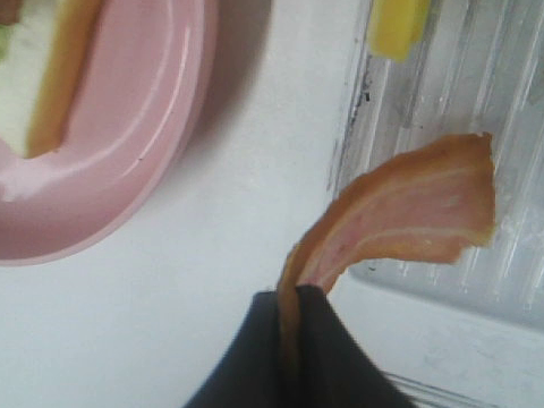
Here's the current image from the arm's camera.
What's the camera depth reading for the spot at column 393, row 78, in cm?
18.7 centimeters.
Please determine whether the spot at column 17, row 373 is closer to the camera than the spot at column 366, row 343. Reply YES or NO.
NO.
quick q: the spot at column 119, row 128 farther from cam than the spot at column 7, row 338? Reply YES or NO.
NO.
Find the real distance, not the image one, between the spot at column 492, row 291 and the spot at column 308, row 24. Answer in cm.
11.4 centimeters.
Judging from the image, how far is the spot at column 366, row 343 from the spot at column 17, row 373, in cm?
17.3 centimeters.
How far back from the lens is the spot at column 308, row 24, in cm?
18.9 centimeters.
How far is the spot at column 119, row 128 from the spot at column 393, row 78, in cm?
10.5 centimeters.
